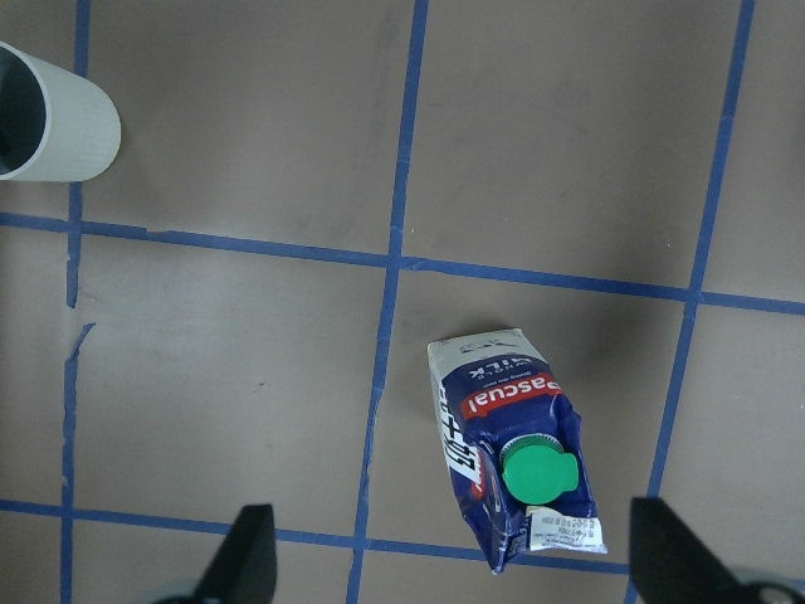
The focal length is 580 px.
Q1. If the end effector travels 0.087 m straight along where it's pointed, does it stop short of the milk at (516,452)?
A1. yes

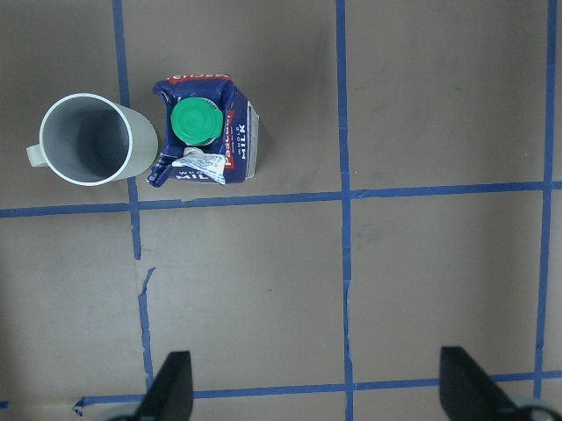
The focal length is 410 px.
Q2. If the end effector travels 0.6 m straight along where it's pointed, does it stop short of the cup at (87,141)?
A2. no

